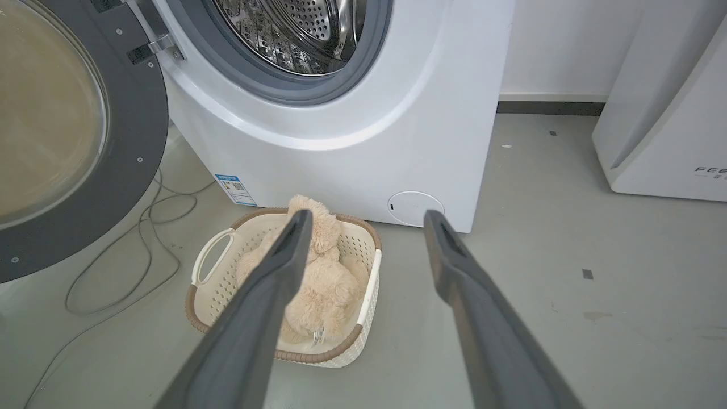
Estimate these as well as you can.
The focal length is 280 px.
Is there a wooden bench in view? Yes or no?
no
